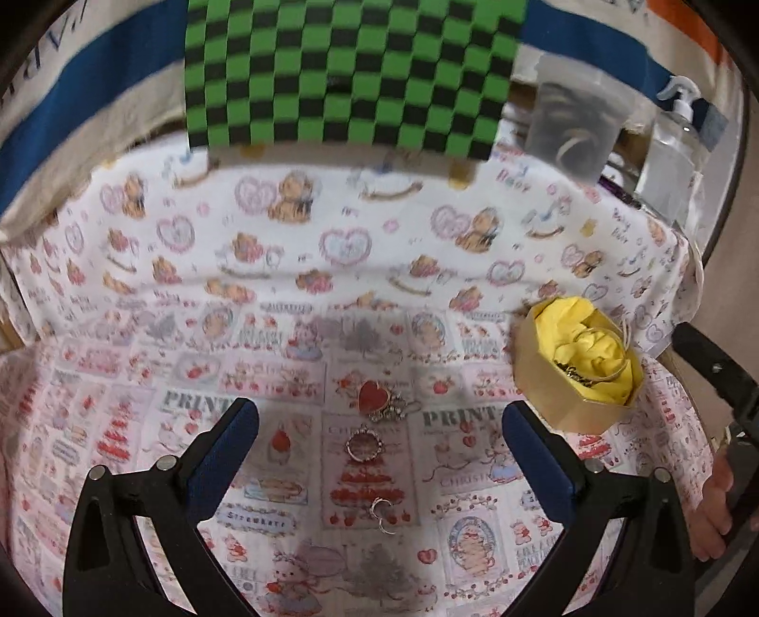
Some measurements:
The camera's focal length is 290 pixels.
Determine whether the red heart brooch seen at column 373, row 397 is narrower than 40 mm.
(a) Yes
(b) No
a
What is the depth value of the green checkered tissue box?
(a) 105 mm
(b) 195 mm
a
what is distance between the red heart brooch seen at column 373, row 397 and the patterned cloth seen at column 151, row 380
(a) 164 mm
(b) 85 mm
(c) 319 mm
a
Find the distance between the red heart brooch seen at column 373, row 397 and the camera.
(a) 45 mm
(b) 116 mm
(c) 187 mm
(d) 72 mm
c
